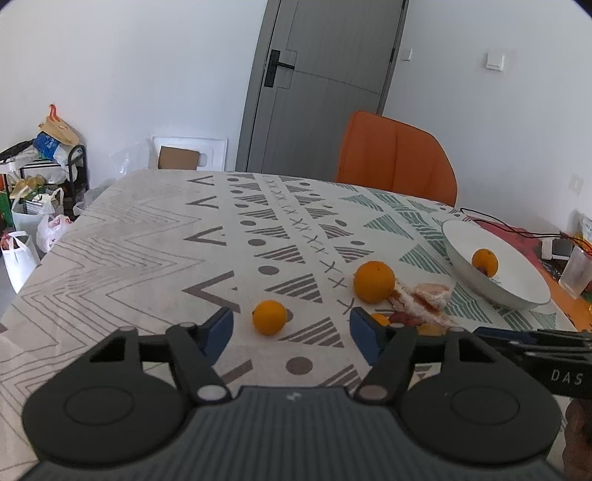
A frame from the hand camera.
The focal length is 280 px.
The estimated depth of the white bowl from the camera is 0.270m.
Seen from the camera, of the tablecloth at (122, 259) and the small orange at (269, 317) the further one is the tablecloth.
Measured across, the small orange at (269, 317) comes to 0.026m.
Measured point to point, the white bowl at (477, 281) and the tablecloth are 0.376m apart.
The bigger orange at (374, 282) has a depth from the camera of 0.230m.
